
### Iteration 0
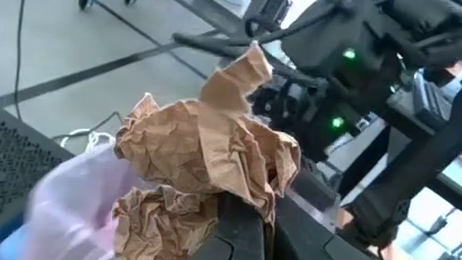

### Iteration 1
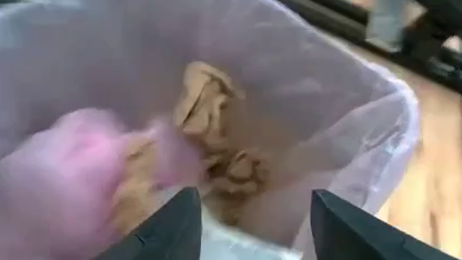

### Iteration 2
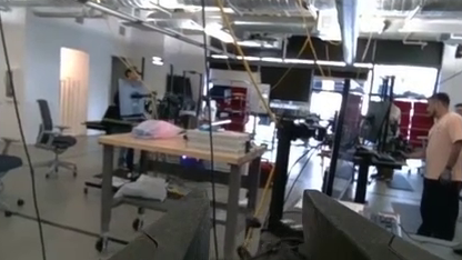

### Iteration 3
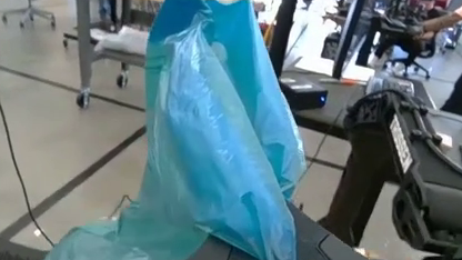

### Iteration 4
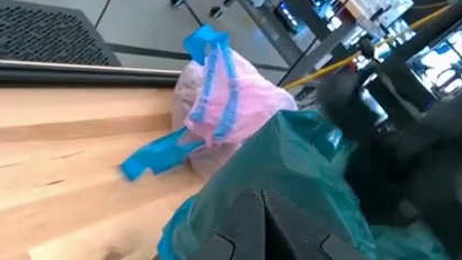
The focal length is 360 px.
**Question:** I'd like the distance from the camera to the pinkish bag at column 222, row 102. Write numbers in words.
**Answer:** forty-six centimetres

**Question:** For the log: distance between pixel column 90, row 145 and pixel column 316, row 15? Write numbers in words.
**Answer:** two hundred eighty-five centimetres

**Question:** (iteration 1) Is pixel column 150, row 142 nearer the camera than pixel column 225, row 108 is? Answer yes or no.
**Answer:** yes

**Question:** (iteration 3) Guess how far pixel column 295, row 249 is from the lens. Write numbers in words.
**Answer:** seven centimetres

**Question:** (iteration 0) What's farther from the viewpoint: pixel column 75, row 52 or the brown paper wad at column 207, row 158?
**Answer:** pixel column 75, row 52

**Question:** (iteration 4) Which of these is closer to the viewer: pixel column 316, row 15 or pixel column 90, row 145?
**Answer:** pixel column 90, row 145

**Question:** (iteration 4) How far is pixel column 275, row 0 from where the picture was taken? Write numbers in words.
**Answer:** three hundred twenty-seven centimetres

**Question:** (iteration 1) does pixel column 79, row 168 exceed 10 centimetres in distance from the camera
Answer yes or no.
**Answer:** yes

